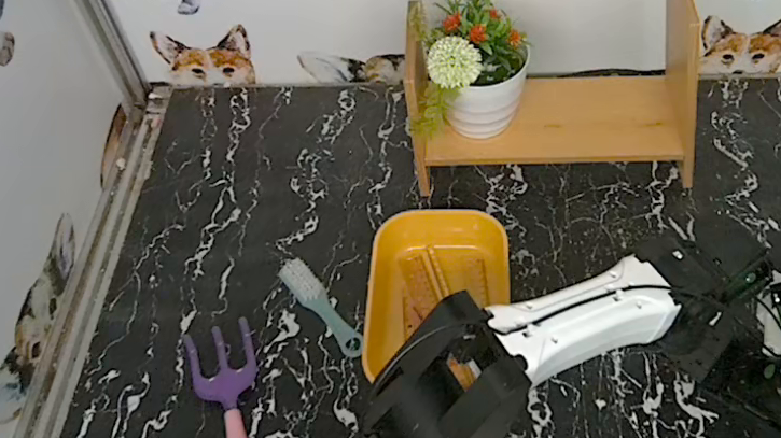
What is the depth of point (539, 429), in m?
0.90
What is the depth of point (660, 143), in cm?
107.5
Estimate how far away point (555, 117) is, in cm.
109.9
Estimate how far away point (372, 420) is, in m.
0.62
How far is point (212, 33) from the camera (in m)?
1.20
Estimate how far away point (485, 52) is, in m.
0.97
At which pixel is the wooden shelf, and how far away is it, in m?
(457, 118), 1.032 m
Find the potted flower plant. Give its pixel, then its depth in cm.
(476, 53), 96.0 cm
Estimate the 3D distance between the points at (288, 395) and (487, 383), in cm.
44.8
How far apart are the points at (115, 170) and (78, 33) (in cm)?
20.7
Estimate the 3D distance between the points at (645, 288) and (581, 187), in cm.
44.2
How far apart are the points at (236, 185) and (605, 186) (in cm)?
51.5
